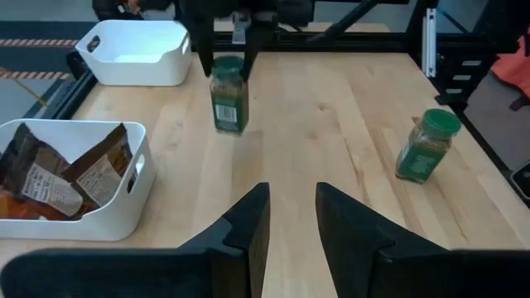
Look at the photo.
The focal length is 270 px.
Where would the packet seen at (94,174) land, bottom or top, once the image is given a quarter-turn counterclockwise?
Bottom
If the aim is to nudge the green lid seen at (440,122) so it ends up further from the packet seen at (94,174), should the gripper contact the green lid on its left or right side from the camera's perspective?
Left
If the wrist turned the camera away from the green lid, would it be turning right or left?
Left
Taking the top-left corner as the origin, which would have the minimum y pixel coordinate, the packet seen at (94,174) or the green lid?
The green lid
